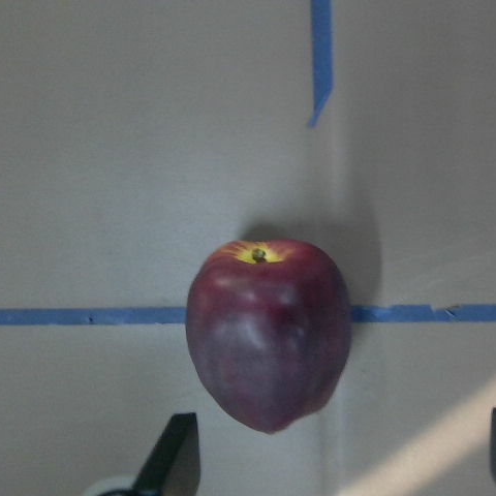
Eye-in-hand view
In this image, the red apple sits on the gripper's left.
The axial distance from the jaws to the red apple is 4.3 centimeters.
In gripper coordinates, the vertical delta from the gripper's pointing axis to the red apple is 2.2 centimeters up.
